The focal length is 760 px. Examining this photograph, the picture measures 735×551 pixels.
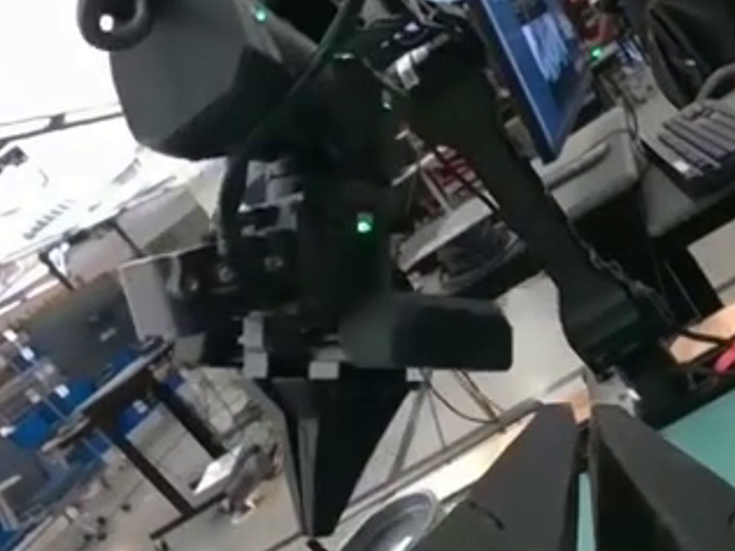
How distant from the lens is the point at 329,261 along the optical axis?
32.6 cm

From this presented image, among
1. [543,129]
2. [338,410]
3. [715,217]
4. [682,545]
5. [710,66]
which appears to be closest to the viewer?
[682,545]

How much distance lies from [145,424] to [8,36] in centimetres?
236.0

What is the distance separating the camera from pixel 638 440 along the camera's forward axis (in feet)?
0.280

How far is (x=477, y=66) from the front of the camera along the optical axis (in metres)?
0.595

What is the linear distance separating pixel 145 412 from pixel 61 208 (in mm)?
1661

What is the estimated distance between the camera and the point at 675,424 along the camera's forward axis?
2.195ft

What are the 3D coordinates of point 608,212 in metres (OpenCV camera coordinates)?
(0.339, -0.090, 1.027)

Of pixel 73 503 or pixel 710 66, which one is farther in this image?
pixel 73 503

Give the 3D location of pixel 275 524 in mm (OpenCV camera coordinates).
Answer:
(-420, 1184, 3678)

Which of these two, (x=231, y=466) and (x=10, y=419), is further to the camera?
(x=10, y=419)

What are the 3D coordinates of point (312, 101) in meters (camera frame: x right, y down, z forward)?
(-0.020, -0.070, 0.318)

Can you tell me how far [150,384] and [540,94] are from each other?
390.3cm

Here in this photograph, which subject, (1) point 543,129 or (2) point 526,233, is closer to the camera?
(2) point 526,233

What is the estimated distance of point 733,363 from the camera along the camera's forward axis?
2.174 ft

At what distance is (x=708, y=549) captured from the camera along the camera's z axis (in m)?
0.059

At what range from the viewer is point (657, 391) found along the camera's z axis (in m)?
0.680

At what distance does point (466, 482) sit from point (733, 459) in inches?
13.98

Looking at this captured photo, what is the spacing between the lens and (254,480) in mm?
4317

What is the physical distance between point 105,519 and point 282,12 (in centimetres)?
585.2

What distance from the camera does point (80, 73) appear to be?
4.628 meters

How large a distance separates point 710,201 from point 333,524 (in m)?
0.825

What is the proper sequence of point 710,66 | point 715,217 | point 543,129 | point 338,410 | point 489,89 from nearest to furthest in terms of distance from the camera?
point 338,410, point 489,89, point 543,129, point 715,217, point 710,66
